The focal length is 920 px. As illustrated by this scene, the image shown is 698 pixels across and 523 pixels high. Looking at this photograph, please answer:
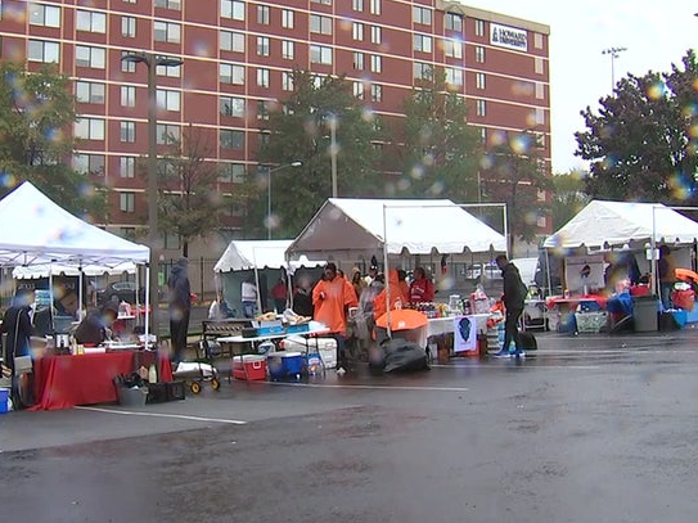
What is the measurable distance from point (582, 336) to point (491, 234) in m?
4.71

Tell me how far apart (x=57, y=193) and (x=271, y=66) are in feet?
76.3

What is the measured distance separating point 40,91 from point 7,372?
4432cm

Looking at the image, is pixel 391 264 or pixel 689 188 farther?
pixel 689 188

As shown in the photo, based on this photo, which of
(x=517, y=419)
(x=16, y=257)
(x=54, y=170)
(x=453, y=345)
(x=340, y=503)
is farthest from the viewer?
(x=54, y=170)

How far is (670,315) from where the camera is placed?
21.3m

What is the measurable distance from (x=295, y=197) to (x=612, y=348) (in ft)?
169

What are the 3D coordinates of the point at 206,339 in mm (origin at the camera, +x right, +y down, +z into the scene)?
(-2555, 1403, 16313)

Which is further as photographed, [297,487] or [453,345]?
[453,345]

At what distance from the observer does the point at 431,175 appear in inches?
2860

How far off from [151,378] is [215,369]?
2.39m

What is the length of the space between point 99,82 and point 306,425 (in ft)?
193

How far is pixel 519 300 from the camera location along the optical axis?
16.5m

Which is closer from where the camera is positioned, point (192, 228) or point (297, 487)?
point (297, 487)

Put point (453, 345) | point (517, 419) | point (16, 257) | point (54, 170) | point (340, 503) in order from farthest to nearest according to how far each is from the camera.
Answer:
1. point (54, 170)
2. point (453, 345)
3. point (16, 257)
4. point (517, 419)
5. point (340, 503)

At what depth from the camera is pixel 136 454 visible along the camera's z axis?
892cm

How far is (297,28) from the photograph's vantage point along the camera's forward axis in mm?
73902

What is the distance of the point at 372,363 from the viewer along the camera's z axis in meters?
16.3

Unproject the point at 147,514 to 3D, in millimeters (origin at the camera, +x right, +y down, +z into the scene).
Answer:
(-1425, 1787, 6426)

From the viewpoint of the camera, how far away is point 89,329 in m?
14.1

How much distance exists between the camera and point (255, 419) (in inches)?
434

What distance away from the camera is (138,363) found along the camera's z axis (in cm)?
1381

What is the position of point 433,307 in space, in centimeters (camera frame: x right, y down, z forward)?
(164, 90, 1782)
